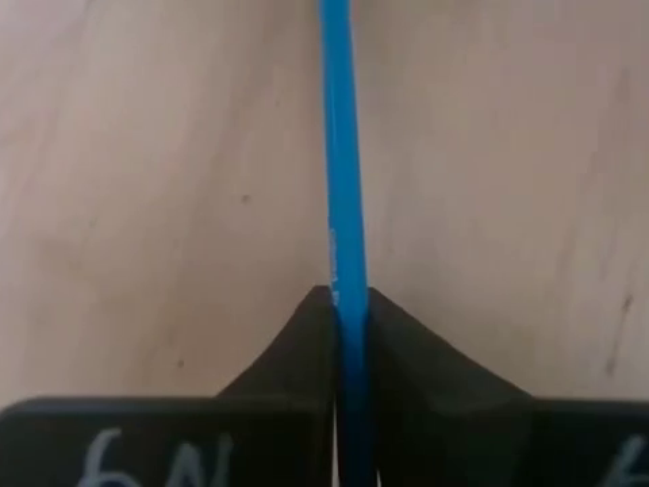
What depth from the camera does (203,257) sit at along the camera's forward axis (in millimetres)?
116

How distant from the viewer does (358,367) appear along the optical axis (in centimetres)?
8.8

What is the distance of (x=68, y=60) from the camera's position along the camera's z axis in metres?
0.12

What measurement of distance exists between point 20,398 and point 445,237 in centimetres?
11.9

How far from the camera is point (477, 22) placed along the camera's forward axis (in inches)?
4.93

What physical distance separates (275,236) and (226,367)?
1.43 inches

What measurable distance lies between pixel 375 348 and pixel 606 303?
7.1cm

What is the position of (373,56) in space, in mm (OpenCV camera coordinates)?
(13, -52, 123)

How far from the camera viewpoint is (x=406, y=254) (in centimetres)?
11.5

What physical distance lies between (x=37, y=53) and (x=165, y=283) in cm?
7.7

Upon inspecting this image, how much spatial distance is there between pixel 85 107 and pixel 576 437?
0.431ft

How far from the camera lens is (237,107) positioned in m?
0.12

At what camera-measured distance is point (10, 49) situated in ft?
0.39

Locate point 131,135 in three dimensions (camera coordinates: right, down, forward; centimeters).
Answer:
(-5.4, -3.0, 11.9)

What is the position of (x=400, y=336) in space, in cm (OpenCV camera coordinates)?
(1.3, 1.6, 7.8)

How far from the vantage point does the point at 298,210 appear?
0.388 ft

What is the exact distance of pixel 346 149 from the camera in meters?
0.10
